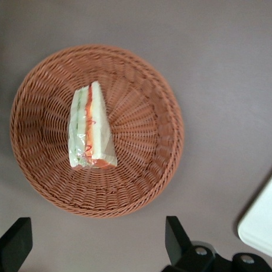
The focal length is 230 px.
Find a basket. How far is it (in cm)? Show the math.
Location: (162, 94)
Edge pixels: (10, 131), (183, 131)
Size in pixels = 183 - 10 = 173 px
Physical size ≈ 29.1 cm
Depth = focal length × physical size / size in pixels = 230 × 29.1 / 173 = 38.7 cm
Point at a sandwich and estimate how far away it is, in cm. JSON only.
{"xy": [89, 127], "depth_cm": 33.2}
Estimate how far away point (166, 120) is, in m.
0.378
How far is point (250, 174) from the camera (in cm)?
42.6
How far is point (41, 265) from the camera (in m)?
0.516
